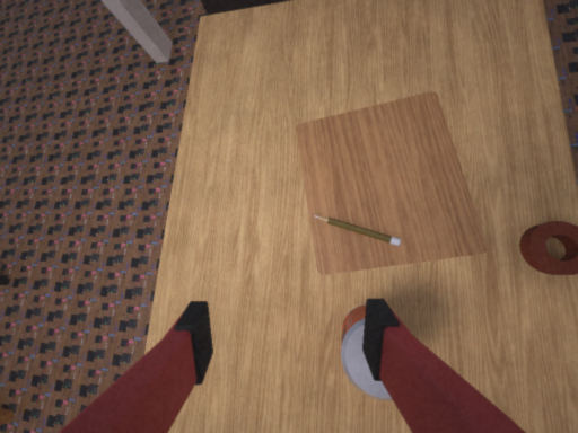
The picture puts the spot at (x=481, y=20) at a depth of 40.7 centimetres.
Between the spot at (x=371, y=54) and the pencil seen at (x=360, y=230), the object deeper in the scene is the spot at (x=371, y=54).
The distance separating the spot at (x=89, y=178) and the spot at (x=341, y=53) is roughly 186.4 centimetres.
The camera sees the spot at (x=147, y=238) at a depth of 147.4 centimetres.
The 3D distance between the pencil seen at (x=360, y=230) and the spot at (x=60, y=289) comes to 193.1 centimetres.
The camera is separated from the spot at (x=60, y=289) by 152.5 centimetres.
